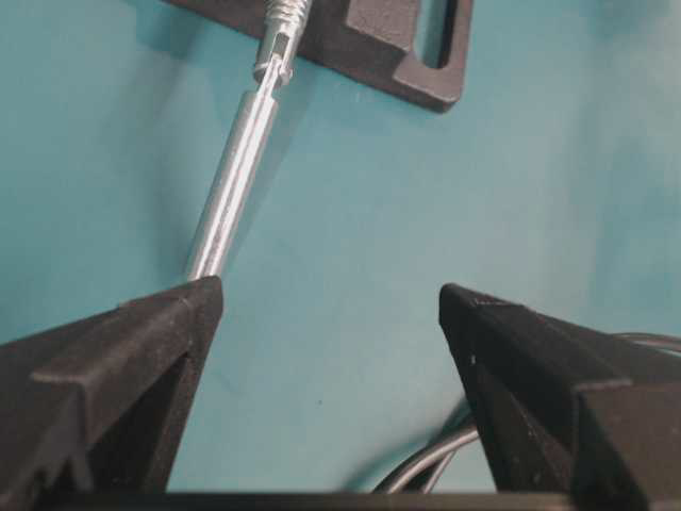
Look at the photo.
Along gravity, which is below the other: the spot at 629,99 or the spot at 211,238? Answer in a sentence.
It's the spot at 629,99.
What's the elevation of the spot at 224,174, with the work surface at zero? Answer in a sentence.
Its height is 0.030 meters.
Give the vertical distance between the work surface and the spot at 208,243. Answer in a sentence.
Its height is 0.023 meters.
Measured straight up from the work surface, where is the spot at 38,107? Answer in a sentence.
It's 0.000 meters up.
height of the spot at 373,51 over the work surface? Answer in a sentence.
Its height is 0.018 meters.
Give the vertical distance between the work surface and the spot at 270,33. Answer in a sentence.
Its height is 0.041 meters.
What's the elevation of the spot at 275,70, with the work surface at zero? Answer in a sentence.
It's 0.042 meters up.
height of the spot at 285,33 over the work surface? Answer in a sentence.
It's 0.044 meters up.
